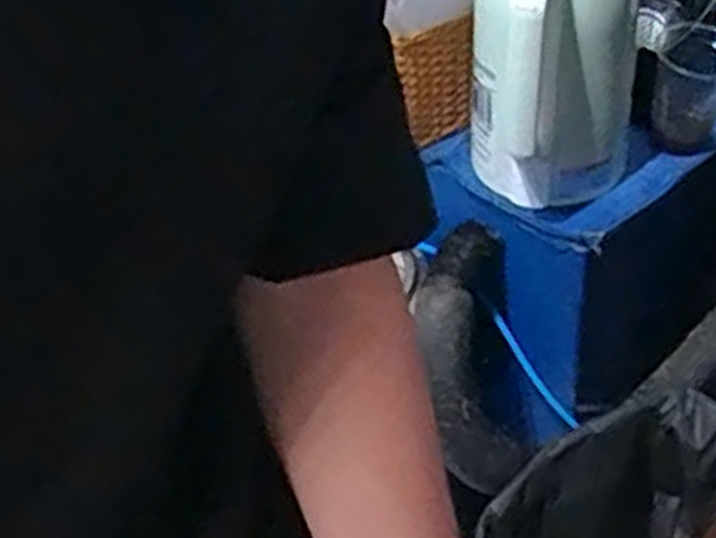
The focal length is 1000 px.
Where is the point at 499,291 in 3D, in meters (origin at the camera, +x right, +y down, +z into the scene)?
(0.158, 0.024, 1.063)

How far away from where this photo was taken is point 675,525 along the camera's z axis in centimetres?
113.5

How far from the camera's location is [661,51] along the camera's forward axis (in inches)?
39.22

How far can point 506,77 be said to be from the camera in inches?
34.95

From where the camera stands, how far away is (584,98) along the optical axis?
0.919 metres

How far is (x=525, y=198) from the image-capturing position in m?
0.993

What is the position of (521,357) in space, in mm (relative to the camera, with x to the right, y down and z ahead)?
(186, 97, 1090)

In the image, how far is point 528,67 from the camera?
0.848m

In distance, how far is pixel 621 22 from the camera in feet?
3.016

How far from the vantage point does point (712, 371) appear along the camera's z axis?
3.639ft

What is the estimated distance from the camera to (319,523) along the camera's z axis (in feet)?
1.261
